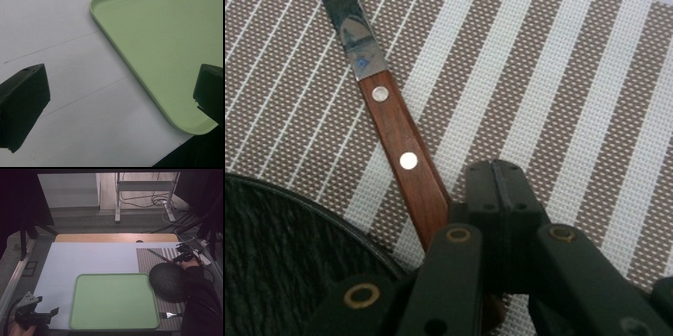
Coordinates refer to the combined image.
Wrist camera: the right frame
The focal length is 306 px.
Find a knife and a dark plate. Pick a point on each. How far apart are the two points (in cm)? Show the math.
Knife: at (400, 143), depth ≈ 10.7 cm
Dark plate: at (242, 245), depth ≈ 9.6 cm
Difference across the image ≈ 5.9 cm
Depth difference = 10.7 - 9.6 = 1.1 cm
Distance = sqrt(difference across the image^2 + depth difference^2) = sqrt(5.9^2 + 1.1^2) = 6.0 cm
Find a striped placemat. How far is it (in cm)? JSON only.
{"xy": [600, 105], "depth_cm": 11.7}
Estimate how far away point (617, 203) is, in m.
0.11
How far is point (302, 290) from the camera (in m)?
0.09
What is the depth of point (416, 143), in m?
0.11
